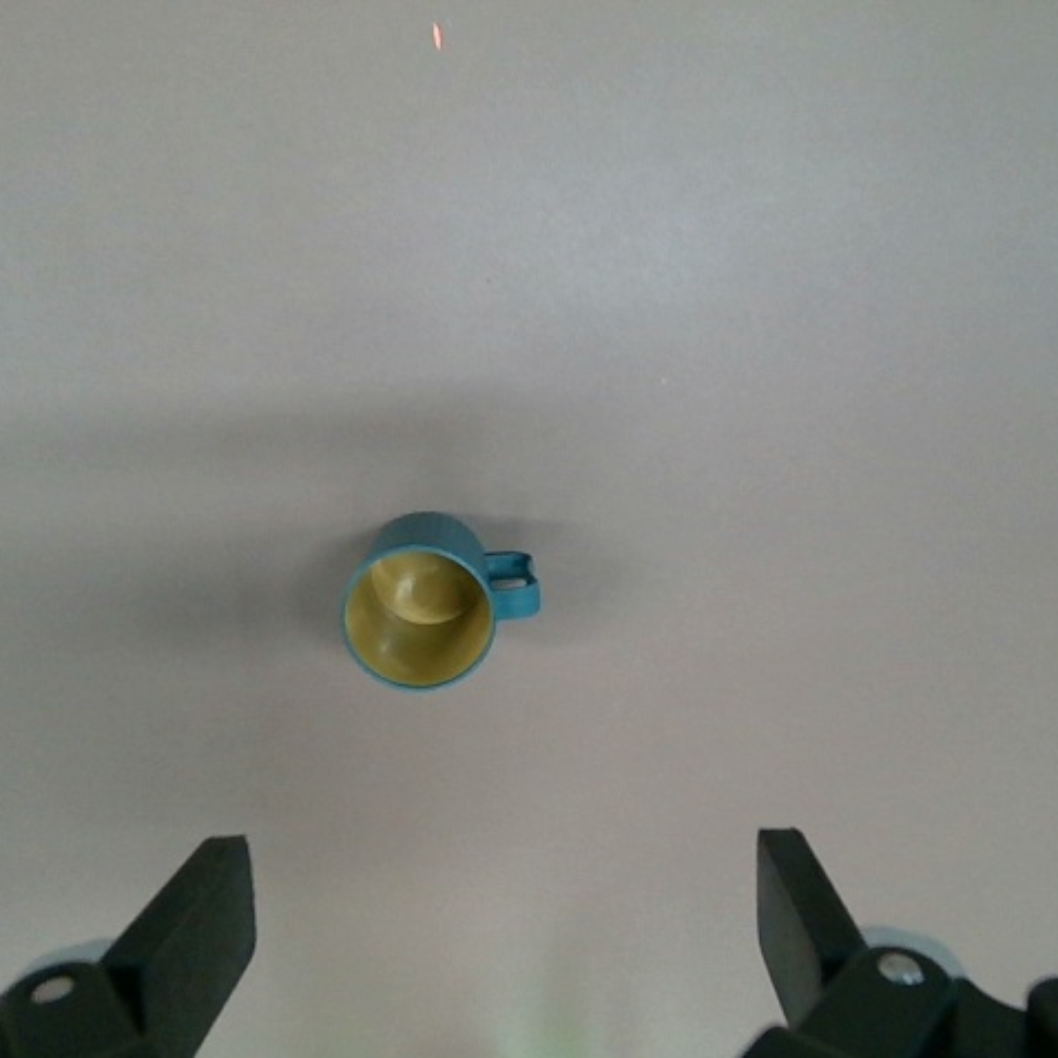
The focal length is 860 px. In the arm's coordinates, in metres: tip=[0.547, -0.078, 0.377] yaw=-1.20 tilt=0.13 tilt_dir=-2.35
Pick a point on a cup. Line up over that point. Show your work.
Cup: at (419, 603)
Where the gripper would land: (506, 487)
Error right in the image: about -0.055 m
Error up in the image: about -0.071 m
Image right, in the arm's axes = (cos(yaw), sin(yaw)) = (cos(-1.20), sin(-1.20)) = (0.362, -0.932)
Image up, in the arm's axes = (-sin(yaw), cos(yaw)) = (0.932, 0.362)
Move = error right * image right + error up * image up = -0.055 * (0.362, -0.932) + (-0.071) * (0.932, 0.362) = (-0.086, 0.026) m
New position = tip + move = (0.547, -0.078) + (-0.086, 0.026) = (0.461, -0.052) m
Length of the move = sqrt((-0.086)^2 + 0.026^2) = 0.090 m
Lined up before the move (within 0.02 m)? 0.090 >= 0.02, so no
